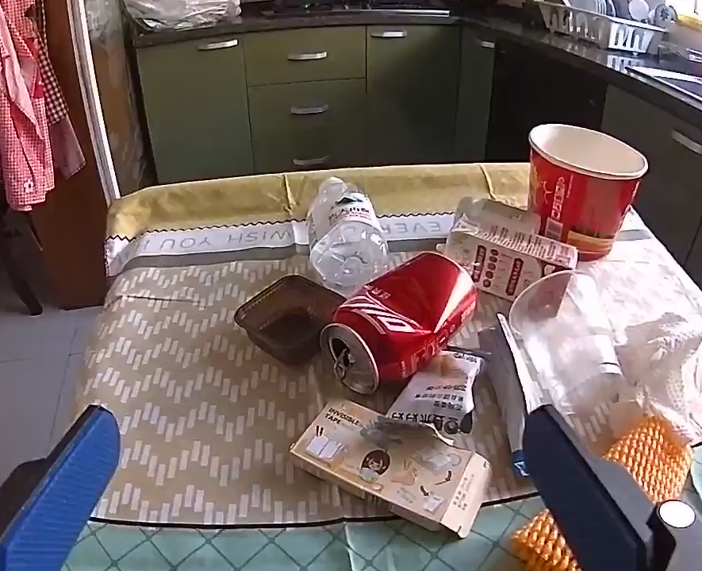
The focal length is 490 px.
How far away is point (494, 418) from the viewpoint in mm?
319

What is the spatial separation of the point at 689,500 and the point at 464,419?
0.583ft

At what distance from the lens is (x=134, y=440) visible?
0.979ft

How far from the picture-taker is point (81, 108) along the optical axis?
1092mm

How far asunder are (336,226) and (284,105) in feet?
5.091

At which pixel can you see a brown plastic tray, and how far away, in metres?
[285, 315], 0.380 metres

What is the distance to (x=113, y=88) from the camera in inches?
51.33

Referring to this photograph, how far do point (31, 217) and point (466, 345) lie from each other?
1.415 meters

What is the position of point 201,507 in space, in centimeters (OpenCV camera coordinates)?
(-8.8, 13.4, 26.3)

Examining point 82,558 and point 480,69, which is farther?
point 480,69

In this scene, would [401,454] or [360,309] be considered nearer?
[401,454]

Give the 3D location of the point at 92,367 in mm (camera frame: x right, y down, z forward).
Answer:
(-205, 66, 347)

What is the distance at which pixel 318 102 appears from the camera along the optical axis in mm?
1809

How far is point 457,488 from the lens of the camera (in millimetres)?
263

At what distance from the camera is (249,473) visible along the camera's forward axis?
0.284 meters

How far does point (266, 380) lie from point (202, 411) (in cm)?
5.2

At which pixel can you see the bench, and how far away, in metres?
(197, 391), 0.337 metres

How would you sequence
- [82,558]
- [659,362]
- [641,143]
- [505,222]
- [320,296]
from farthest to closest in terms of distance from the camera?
[641,143], [505,222], [320,296], [659,362], [82,558]

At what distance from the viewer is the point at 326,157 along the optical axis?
196.8 centimetres
